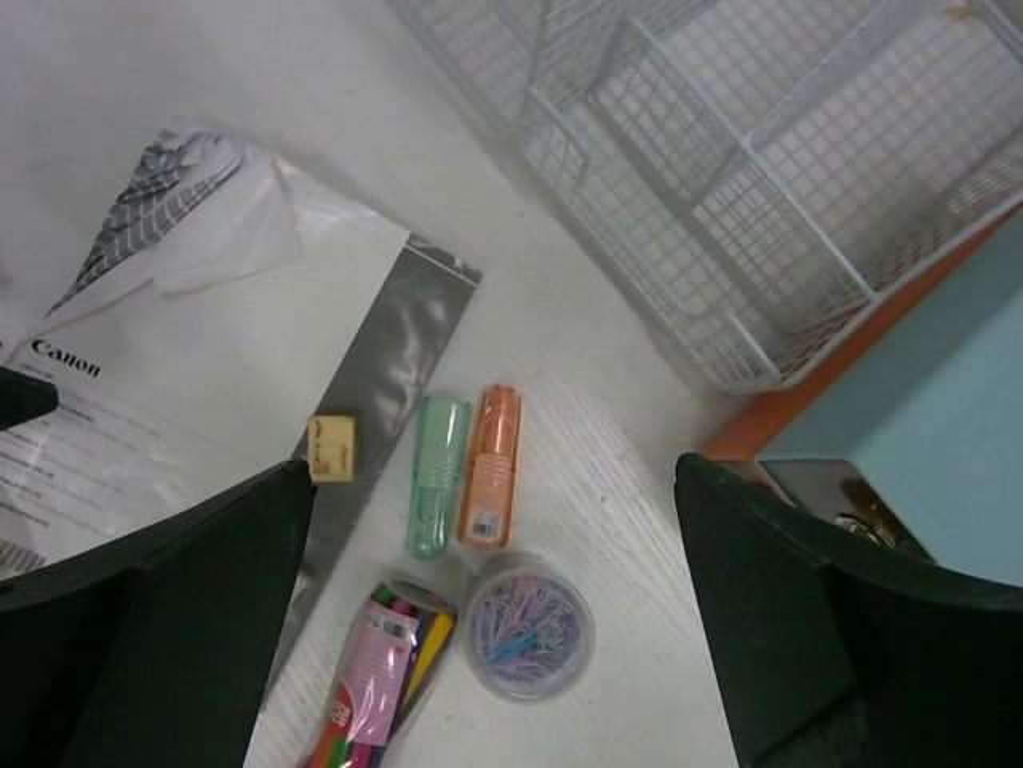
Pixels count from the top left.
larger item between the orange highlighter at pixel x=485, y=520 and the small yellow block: orange highlighter
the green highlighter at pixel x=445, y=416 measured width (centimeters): 2.5
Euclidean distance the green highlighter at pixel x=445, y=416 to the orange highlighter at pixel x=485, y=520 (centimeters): 5.8
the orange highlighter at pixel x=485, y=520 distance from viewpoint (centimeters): 32.5
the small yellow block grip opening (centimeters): 2.2
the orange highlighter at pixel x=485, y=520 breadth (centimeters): 2.4
